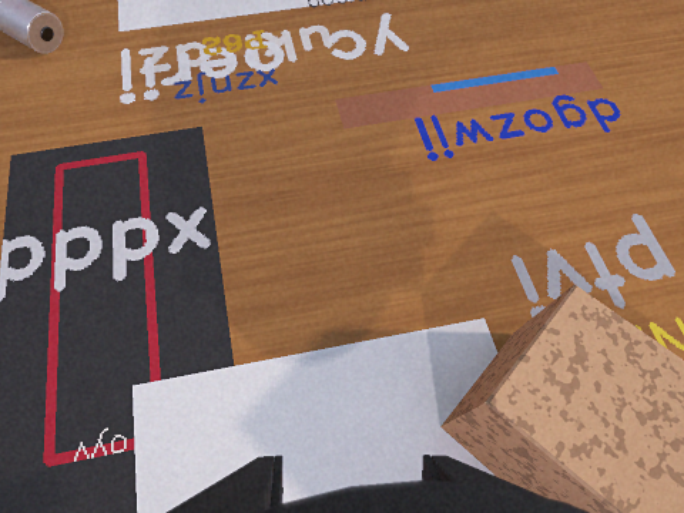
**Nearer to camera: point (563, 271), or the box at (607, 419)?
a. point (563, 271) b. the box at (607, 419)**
b. the box at (607, 419)

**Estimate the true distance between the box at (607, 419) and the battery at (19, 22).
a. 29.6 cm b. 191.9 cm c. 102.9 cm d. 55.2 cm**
a. 29.6 cm

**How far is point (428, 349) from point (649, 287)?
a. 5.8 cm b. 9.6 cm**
b. 9.6 cm

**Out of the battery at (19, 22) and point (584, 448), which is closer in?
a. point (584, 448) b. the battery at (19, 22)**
a. point (584, 448)

